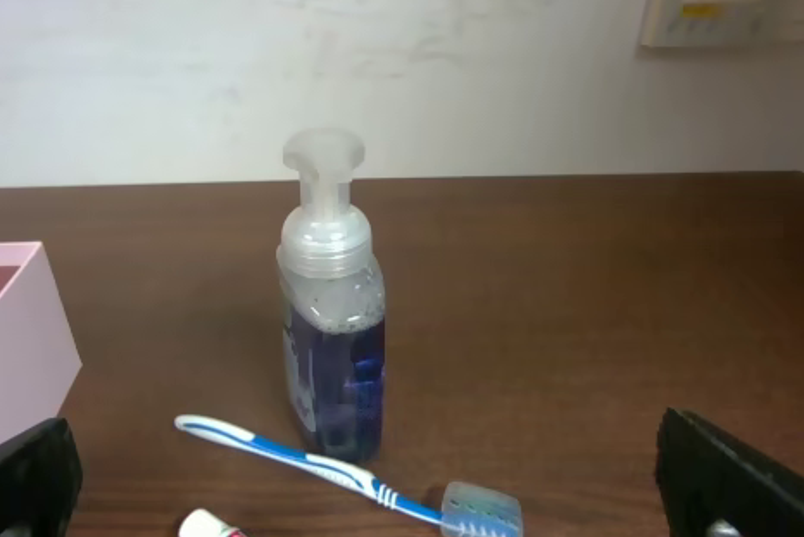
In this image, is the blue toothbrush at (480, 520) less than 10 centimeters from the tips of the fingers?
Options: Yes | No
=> No
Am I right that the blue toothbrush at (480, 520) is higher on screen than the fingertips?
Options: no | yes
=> no
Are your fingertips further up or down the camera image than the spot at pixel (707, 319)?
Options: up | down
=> down
